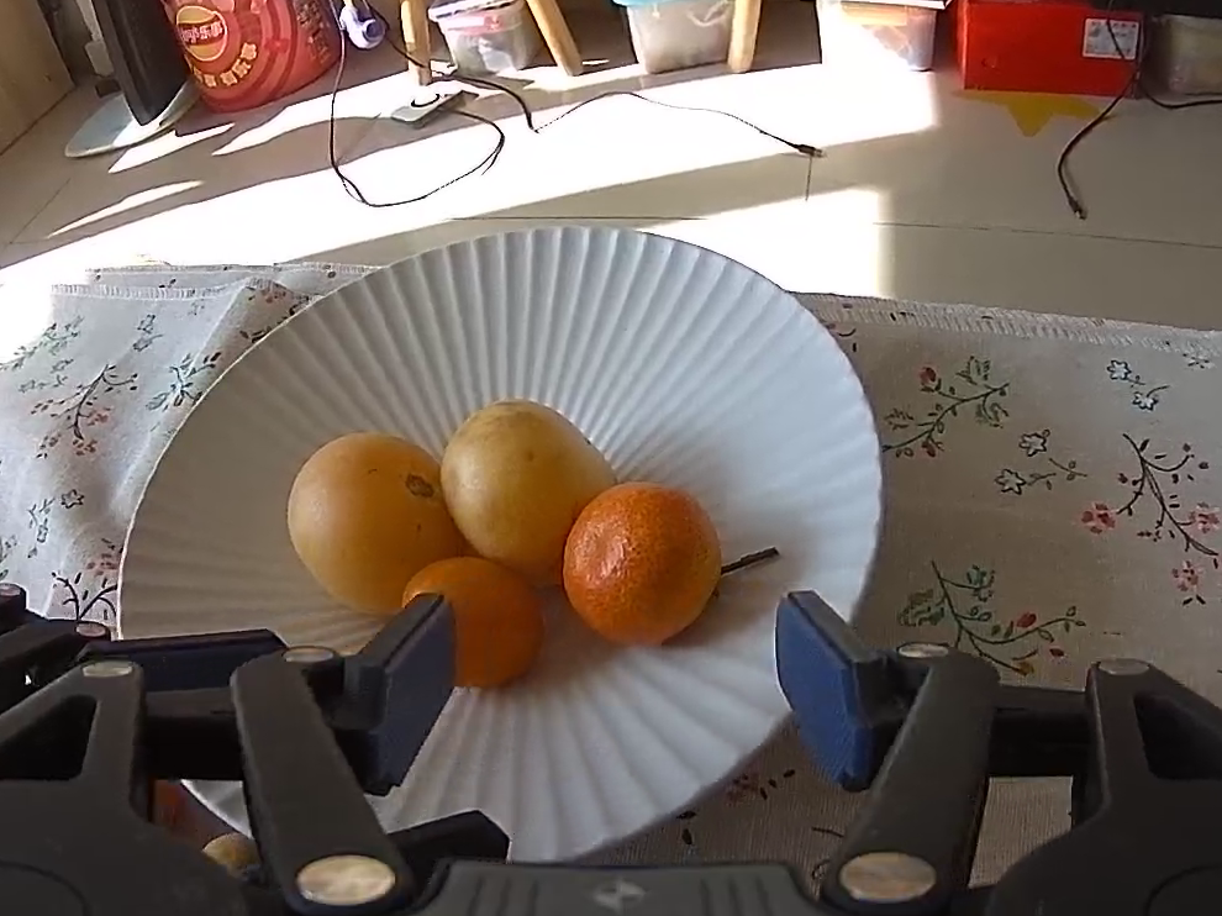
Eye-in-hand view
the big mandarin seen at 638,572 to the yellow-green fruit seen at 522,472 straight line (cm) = 4.1
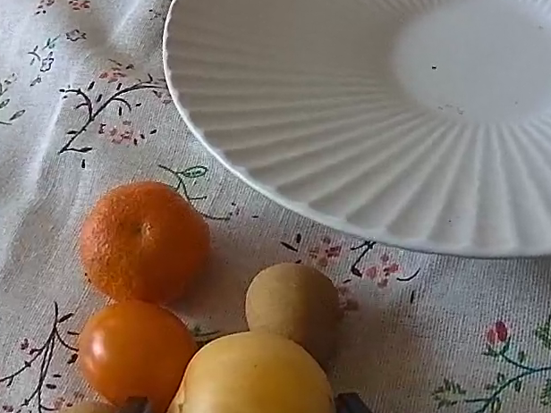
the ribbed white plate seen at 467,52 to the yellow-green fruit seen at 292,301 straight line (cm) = 12.1
